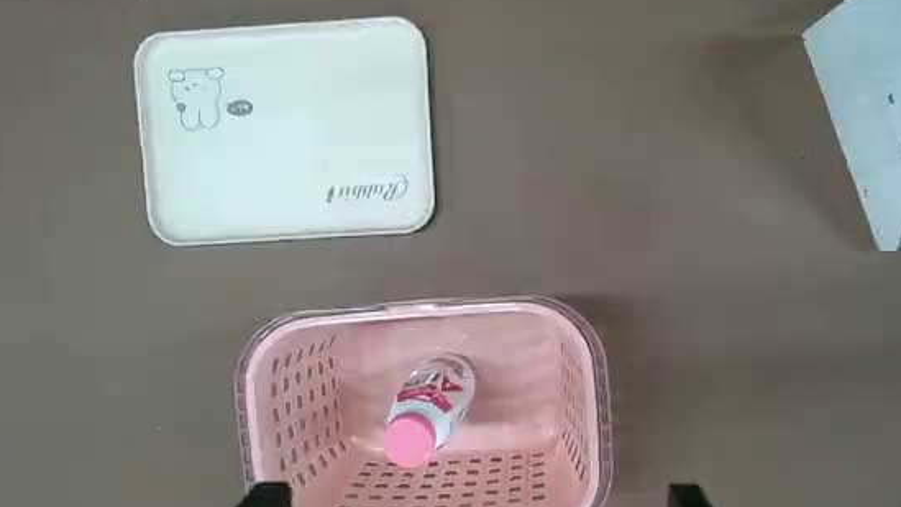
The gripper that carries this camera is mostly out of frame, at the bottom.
Looking at the image, how far left or right of the fingertips is the small bottle near (434, 401) (cm)? Return JSON. Use signs: + is left. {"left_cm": 6.5}
How much do the fingers need to go left or right to get in line with the pink cap near (411, 433) (cm)? Return JSON. Use signs: + is left. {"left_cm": 7.6}
How deep is the small bottle near (434, 401) relative to the fingertips, in the gripper's pointing direction (cm)? Return JSON. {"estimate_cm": 34.4}
